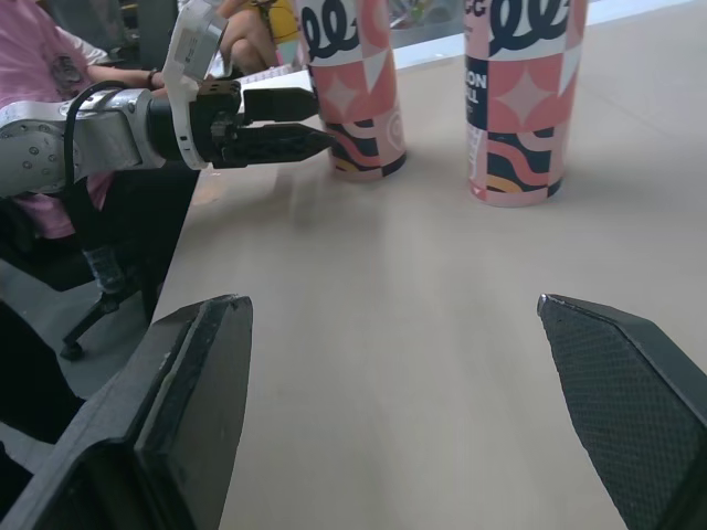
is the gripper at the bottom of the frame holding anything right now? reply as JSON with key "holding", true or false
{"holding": false}
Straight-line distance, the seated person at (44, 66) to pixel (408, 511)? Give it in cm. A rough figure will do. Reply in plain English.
roughly 107 cm
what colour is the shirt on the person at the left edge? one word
Pink
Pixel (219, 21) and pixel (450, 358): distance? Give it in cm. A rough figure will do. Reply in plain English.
roughly 26 cm
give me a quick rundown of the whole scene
Two patterned cylindrical containers stand near the far side of a pale tabletop, with their tops cut off by the frame. A second robot arm reaches in from the left with its dark gripper next to the left container. People and a wheeled chair are visible in the background on the left.
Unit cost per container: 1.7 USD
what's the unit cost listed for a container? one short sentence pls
The listed unit cost is 1.7 USD per container.
